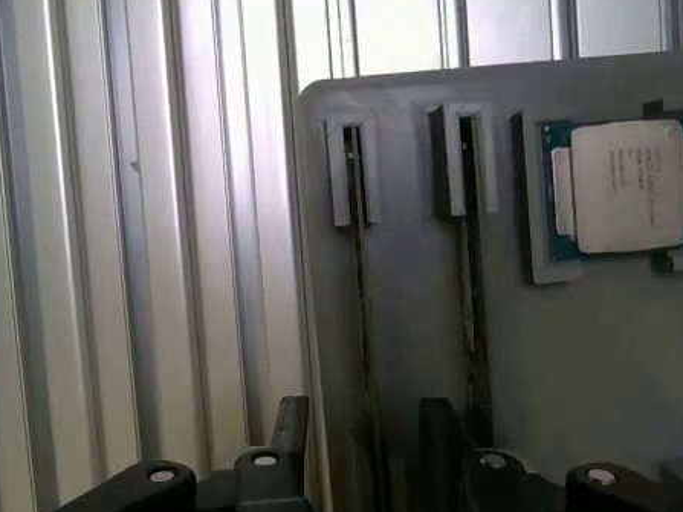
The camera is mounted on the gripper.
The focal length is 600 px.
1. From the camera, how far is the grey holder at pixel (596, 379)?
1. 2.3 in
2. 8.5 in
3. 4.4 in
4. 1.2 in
2. 8.5 in
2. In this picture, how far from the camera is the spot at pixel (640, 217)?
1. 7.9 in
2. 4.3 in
1. 7.9 in
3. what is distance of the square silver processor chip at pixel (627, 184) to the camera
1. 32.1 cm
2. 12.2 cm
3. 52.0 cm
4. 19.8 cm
4. 19.8 cm
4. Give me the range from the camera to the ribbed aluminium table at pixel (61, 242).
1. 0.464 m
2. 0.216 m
2. 0.216 m
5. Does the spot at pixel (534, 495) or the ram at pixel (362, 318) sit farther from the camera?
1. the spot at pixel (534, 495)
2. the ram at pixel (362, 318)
2. the ram at pixel (362, 318)
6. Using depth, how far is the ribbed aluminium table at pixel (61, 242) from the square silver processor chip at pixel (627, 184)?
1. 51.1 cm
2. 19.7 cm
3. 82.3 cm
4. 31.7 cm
2. 19.7 cm
